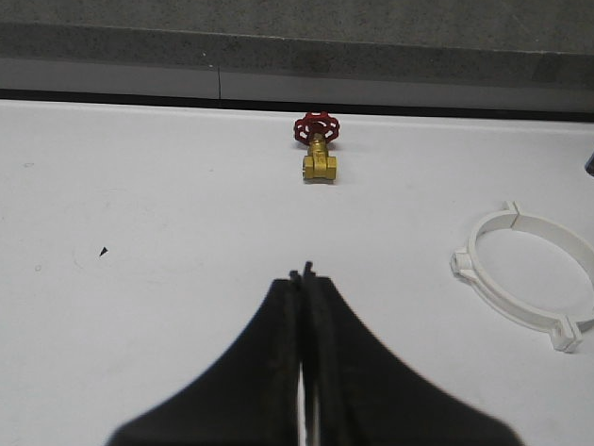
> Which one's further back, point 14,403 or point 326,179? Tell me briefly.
My answer is point 326,179.
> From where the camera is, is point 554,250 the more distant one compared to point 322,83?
No
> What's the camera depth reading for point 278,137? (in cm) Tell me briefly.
Somewhere near 54 cm.
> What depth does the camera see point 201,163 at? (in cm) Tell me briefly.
50 cm from the camera.
